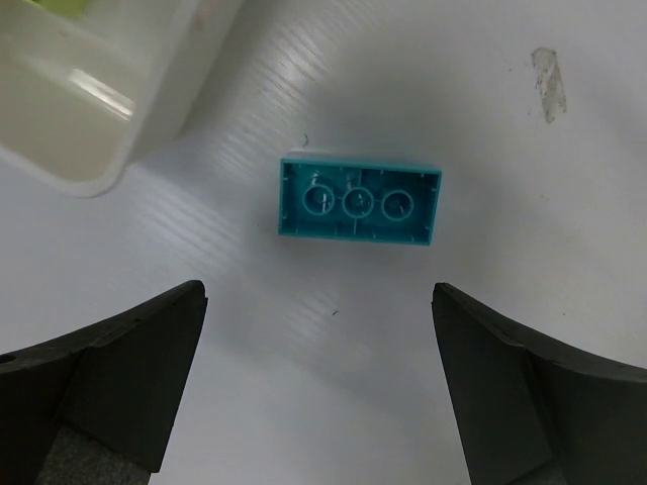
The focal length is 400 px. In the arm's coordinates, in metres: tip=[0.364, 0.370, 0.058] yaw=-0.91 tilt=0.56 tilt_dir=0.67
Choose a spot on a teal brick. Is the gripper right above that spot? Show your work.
Teal brick: pixel (359, 202)
Going straight down, the gripper lands at: (321, 251)
Gap right in the picture ≈ 0.017 m
Gap up in the picture ≈ 0.029 m
Picture right, in the arm's axes = (cos(yaw), sin(yaw)) = (cos(-0.91), sin(-0.91)) = (0.614, -0.790)
Picture up, in the arm's axes = (-sin(yaw), cos(yaw)) = (0.790, 0.614)
Move = gap right × picture right + gap up × picture up = 0.017 × (0.614, -0.790) + 0.029 × (0.790, 0.614) = (0.033, 0.004) m
Goal = tip + move = (0.364, 0.370) + (0.033, 0.004) = (0.397, 0.374) m
Length of the move = √(0.033² + 0.004²) = 0.033 m
Lined up (within 0.02 m)? 0.033 ≥ 0.02, so no
